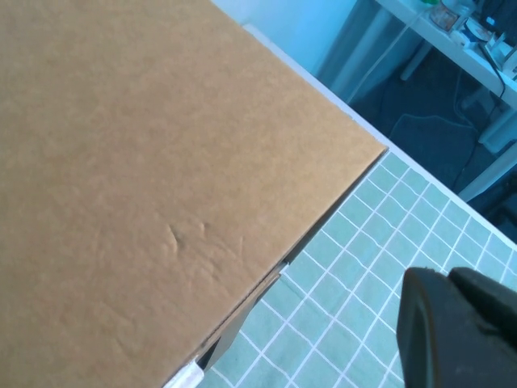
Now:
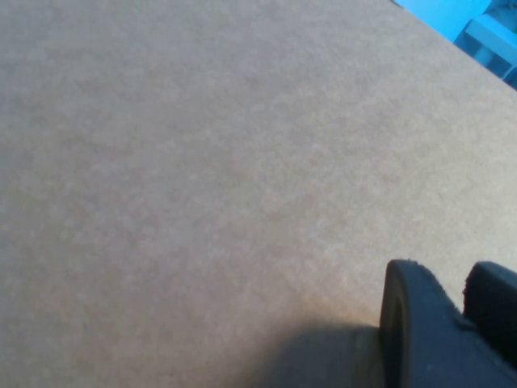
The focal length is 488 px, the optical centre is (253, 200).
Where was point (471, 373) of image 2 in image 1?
on the gripper
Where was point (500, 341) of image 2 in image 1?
on the gripper
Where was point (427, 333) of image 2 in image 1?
on the gripper
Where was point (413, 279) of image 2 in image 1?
on the gripper
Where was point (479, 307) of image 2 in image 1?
on the gripper
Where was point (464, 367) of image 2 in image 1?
on the gripper
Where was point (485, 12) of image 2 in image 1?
out of view
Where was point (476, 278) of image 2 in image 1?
on the gripper
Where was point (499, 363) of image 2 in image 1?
on the gripper
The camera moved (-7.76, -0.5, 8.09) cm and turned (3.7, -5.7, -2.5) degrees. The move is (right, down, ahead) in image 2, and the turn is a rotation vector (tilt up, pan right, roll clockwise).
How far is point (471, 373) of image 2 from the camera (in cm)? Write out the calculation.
Same point in image 1: it moves with the camera, so can't triangulate
Estimated depth ≈ 5.7 cm
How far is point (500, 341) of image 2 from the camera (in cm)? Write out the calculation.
Same point in image 1: it moves with the camera, so can't triangulate
Estimated depth ≈ 9.9 cm
